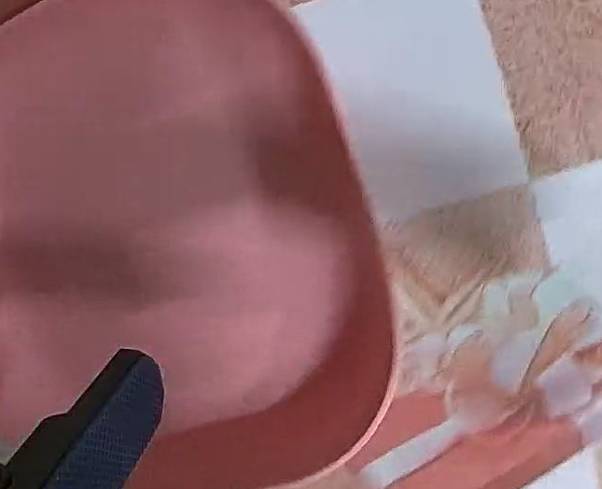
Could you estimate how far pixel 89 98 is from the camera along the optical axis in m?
0.160

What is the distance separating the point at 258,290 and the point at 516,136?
8.3cm

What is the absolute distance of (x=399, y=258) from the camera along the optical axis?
15.4cm

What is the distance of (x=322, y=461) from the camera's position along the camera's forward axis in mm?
150

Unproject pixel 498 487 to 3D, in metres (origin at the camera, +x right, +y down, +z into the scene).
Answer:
(0.060, 0.079, 0.165)

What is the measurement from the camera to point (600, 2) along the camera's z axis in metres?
0.130

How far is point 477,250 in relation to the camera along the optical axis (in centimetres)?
15.1

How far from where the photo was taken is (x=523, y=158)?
5.64 inches

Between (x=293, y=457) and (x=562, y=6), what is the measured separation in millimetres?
145

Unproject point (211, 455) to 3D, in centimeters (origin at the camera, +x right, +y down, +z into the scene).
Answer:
(-2.9, 6.5, 16.9)

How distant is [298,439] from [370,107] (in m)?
0.095

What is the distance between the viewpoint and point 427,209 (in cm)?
15.1

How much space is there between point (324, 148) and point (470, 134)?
0.039 meters

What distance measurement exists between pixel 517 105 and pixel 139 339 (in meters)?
0.132

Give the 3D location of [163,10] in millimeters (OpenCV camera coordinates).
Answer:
(-39, -61, 143)

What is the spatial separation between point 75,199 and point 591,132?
0.152 m

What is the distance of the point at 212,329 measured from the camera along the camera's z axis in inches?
6.71

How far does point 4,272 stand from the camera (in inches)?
6.75
